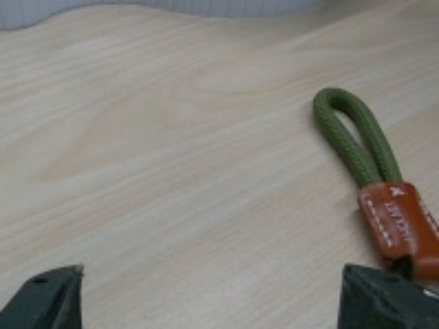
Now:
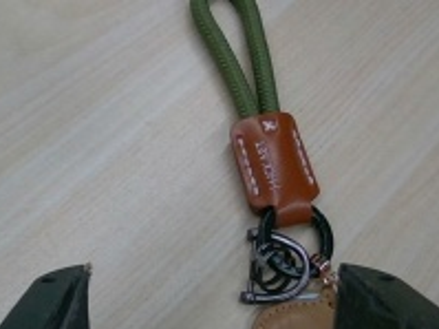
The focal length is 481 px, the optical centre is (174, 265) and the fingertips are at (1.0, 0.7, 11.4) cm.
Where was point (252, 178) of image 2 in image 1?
[384, 232]
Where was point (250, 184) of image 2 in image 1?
[382, 237]
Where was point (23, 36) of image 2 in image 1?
[168, 117]
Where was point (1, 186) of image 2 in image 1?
[138, 217]
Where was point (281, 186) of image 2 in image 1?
[415, 241]
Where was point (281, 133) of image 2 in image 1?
[408, 200]
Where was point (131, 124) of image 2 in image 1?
[261, 185]
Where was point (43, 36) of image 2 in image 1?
[185, 119]
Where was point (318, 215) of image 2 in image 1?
out of view
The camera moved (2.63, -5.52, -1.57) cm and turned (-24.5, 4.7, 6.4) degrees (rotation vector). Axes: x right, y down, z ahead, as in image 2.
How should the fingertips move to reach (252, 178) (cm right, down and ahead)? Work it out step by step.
Match in image 1: (384, 232)
Lens distortion: small
With the camera's turn undone = (384, 232) rotated by (24.5, -4.7, -6.4) degrees = (346, -15)
Disparity in y = -15 - 178 = -193 px
Pixels from centre = -15 - 265 = -280 px
Depth = (focal length · move down - pixels from centre · move ahead) / disparity = (481 · (-5.52) - (-280) · (-1.57)) / (-193) = (-2655.12 - 439.6) / (-193) = -3094.72 / (-193) = 16.0 cm
Right of the camera = (x - centre x) · depth / focal length = (252 - 174) · 16.0 / 481 = 2.6 cm
Down from the camera = (y - centre y) · depth / focal length = (178 - 265) · 16.0 / 481 = -2.9 cm
From the fingertips = (right, down, depth) - fingertips = (2.6, -2.9, 16.0) - (1.0, 0.7, 11.4) = (1.6, -3.6, 4.6) cm
Between the fingers? no
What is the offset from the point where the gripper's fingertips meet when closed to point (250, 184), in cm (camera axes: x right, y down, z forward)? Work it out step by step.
Match in image 1: (382, 237)
Lens distortion: small
With the camera's turn undone = (382, 237) rotated by (24.5, -4.7, -6.4) degrees = (344, -9)
Disparity in y = -9 - 184 = -193 px
Pixels from centre = -9 - 265 = -274 px
Depth = (focal length · move down - pixels from centre · move ahead) / disparity = (481 · (-5.52) - (-274) · (-1.57)) / (-193) = (-2655.12 - 430.18) / (-193) = -3085.3 / (-193) = 16.0 cm
Right of the camera = (x - centre x) · depth / focal length = (250 - 174) · 16.0 / 481 = 2.5 cm
Down from the camera = (y - centre y) · depth / focal length = (184 - 265) · 16.0 / 481 = -2.7 cm
From the fingertips = (right, down, depth) - fingertips = (2.5, -2.7, 16.0) - (1.0, 0.7, 11.4) = (1.5, -3.4, 4.6) cm
Between the fingers? no
